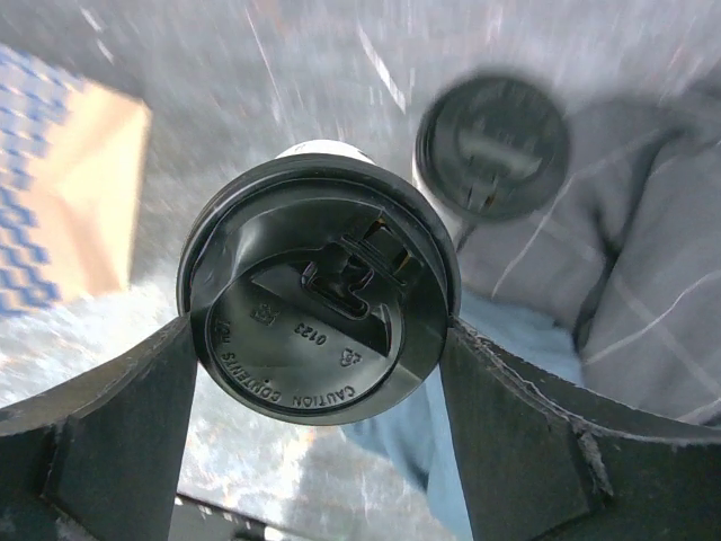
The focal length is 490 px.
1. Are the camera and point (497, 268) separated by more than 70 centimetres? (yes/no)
No
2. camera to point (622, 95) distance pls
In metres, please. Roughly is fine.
Close to 0.40 metres.
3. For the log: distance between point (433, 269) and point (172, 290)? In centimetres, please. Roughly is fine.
Approximately 31 centimetres.
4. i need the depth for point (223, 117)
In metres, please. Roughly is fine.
About 0.38 metres from the camera.
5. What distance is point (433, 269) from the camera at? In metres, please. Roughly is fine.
Close to 0.14 metres.
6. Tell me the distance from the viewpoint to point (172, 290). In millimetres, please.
Approximately 392 millimetres.
